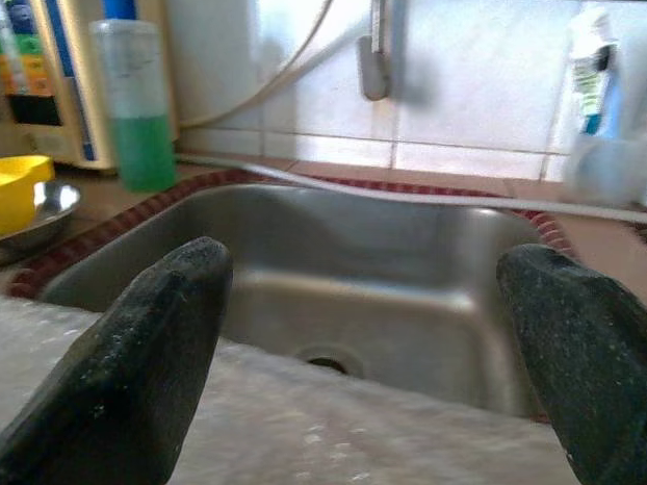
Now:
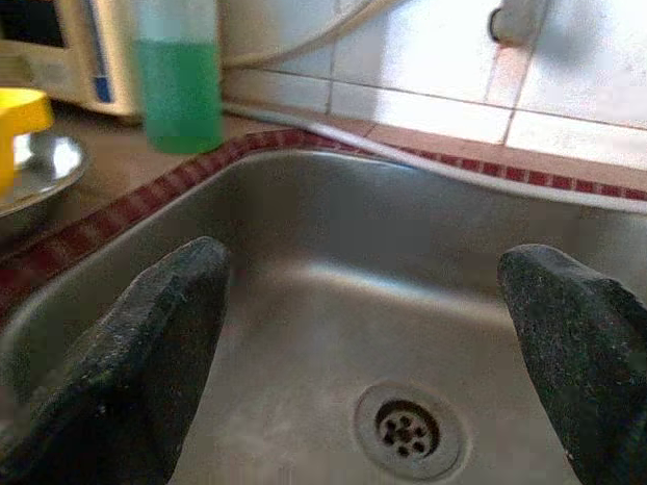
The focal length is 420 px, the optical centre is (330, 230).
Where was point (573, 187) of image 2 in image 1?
[431, 192]
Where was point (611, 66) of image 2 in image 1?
[451, 106]
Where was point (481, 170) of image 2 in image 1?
[367, 186]
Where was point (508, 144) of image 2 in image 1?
[394, 166]
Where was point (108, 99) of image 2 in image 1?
[93, 158]
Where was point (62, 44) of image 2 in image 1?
[59, 123]
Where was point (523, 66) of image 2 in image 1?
[394, 111]
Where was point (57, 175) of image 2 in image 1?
[62, 209]
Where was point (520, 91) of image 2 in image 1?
[396, 128]
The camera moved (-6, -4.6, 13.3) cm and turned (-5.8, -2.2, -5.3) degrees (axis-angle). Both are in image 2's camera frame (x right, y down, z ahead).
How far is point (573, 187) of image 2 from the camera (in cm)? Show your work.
In image 1: (431, 192)
Lens distortion: small
With the camera's turn undone = (431, 192) rotated by (5.8, 2.2, 5.3) degrees = (455, 159)
Disparity in x = 455 - 573 = -118 px
Pixels from centre = 455 - 330 = 125 px
Depth = (focal length * move right - pixels from centre * move ahead) / disparity = (420 * (-6) - 125 * 13.3) / (-118) = (-2520 - 1662.5) / (-118) = -4182.5 / (-118) = 35.4 cm
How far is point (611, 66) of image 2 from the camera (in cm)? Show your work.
In image 1: (451, 106)
Lens distortion: small
With the camera's turn undone = (451, 106) rotated by (5.8, 2.2, 5.3) degrees = (487, 70)
Disparity in x = 487 - 611 = -124 px
Pixels from centre = 487 - 330 = 157 px
Depth = (focal length * move right - pixels from centre * move ahead) / disparity = (420 * (-6) - 157 * 13.3) / (-124) = (-2520 - 2088.1) / (-124) = -4608.1 / (-124) = 37.2 cm
